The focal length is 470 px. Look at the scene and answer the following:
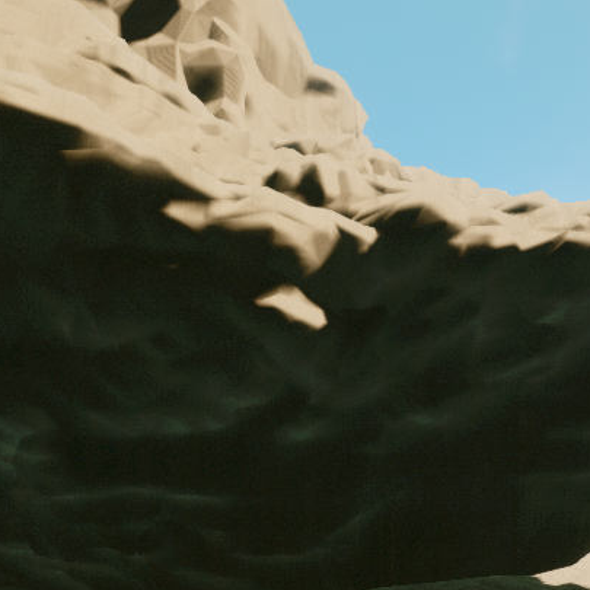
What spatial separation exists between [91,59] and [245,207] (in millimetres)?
6737

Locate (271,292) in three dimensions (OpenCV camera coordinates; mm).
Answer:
(-353, -26, 7061)

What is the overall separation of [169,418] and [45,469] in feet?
8.08

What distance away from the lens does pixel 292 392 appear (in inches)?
339

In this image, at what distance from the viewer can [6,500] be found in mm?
10657

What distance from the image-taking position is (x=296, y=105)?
91.0ft

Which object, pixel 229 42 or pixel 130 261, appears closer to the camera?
pixel 130 261

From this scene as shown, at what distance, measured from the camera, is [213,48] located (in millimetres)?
20214

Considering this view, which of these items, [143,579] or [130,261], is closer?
[130,261]

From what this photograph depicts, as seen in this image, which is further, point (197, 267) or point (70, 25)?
point (70, 25)

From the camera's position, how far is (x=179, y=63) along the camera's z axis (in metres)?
19.5

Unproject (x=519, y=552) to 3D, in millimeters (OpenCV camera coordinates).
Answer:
(6251, 7204, 12531)

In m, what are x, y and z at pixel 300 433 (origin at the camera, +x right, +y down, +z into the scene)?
(0.13, 3.03, 9.95)

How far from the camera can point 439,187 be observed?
9701mm

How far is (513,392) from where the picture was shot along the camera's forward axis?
35.0 feet

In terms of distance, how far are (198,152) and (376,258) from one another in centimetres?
449

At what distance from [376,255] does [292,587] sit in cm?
749

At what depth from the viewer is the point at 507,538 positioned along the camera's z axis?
12.2 meters

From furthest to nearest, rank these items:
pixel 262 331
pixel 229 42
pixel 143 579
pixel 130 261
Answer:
1. pixel 229 42
2. pixel 143 579
3. pixel 262 331
4. pixel 130 261

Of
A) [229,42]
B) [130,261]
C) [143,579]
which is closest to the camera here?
[130,261]

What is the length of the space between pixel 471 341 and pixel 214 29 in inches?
716

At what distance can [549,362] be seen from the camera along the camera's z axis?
33.6 feet

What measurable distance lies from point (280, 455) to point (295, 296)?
158 inches
